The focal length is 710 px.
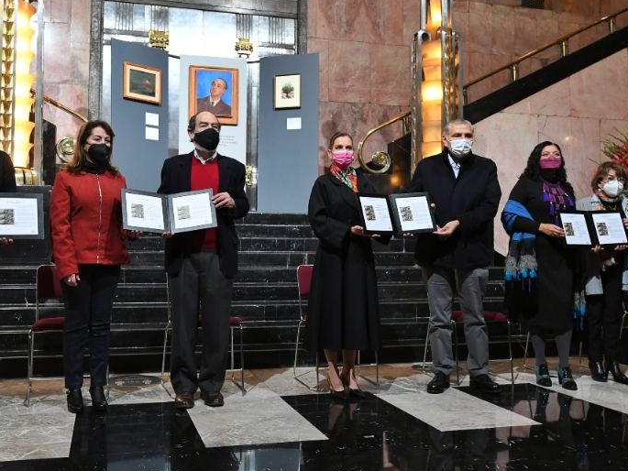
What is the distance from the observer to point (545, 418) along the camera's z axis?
13.1 ft

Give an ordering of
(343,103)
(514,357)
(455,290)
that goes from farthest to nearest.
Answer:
(343,103), (514,357), (455,290)

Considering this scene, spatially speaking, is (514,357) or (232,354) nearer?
(232,354)

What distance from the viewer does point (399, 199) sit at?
4.50 m

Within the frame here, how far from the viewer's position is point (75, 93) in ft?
32.6

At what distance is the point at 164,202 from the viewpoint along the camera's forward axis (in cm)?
419

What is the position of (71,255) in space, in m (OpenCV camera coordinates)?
(-1.37, 0.11, 4.03)

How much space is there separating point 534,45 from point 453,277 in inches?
328

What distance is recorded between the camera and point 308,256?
7.25 metres

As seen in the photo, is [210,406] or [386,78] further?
[386,78]

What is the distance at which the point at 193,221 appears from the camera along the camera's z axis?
4148mm

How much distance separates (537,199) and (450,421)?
178 cm

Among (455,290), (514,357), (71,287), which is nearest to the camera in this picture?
(71,287)

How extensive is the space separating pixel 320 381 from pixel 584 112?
20.2ft

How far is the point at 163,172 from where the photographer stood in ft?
14.5

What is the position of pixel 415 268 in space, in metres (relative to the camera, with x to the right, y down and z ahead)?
(1.02, 0.34, 7.18)

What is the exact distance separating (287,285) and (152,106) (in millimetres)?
4226

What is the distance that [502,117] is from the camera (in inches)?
355

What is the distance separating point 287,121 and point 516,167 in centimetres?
325

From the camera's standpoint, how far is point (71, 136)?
955cm

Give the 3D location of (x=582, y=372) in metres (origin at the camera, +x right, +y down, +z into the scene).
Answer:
(2.08, 1.06, 5.53)

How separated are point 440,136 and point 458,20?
12.3 feet

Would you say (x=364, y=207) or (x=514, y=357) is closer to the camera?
(x=364, y=207)
